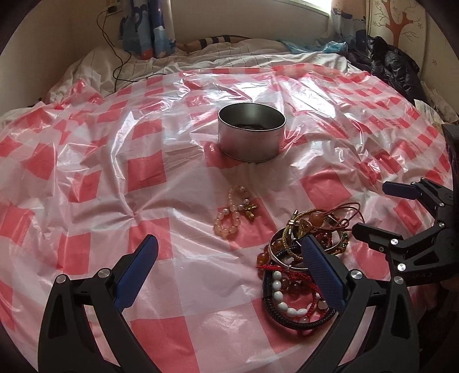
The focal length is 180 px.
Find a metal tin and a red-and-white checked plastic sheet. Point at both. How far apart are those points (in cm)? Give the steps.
Metal tin: pixel (246, 123), depth: about 28.2 cm
Red-and-white checked plastic sheet: pixel (94, 172), depth: about 22.3 cm
Difference across the image: about 25.7 cm
Depth difference = 28.2 - 22.3 = 5.9 cm
Total distance = sqrt(difference across the image^2 + depth difference^2) = sqrt(25.7^2 + 5.9^2) = 26.4 cm
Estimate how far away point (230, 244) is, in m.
0.171
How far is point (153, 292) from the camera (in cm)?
12.4
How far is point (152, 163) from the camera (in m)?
0.231
